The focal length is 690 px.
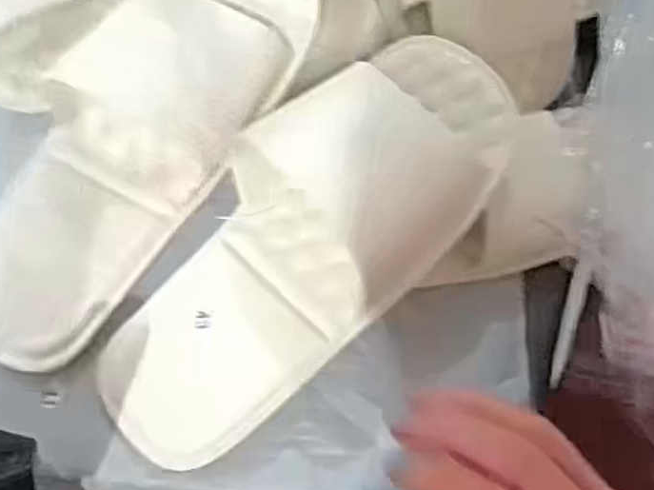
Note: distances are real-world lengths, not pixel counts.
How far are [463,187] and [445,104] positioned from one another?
0.06 m

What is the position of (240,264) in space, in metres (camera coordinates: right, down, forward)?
(-0.047, 0.011, 0.368)

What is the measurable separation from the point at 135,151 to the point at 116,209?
0.04 m

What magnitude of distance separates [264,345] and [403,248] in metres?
0.09

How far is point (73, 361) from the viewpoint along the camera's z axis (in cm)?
36.2

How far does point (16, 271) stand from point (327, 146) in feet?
0.60

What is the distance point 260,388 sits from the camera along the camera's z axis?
0.35m

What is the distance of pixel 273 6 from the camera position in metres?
0.40

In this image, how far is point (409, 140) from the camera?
0.34 metres

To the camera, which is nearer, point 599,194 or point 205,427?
point 205,427

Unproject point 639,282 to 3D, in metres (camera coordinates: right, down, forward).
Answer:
(0.159, 0.019, 0.356)

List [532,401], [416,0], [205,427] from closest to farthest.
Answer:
[205,427], [532,401], [416,0]

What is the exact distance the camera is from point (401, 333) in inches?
15.37

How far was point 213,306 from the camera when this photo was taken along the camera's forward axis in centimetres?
36.2

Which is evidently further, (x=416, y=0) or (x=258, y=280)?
(x=416, y=0)

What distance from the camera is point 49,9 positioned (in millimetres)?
431

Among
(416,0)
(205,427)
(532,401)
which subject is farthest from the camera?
(416,0)

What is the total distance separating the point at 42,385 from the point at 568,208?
305 millimetres

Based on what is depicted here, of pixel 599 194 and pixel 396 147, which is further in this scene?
pixel 599 194

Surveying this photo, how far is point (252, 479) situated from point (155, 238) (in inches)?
5.50

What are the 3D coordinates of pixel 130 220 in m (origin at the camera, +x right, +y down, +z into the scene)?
(-0.110, -0.014, 0.381)

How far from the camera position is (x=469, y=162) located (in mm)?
356

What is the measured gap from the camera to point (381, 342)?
382 mm
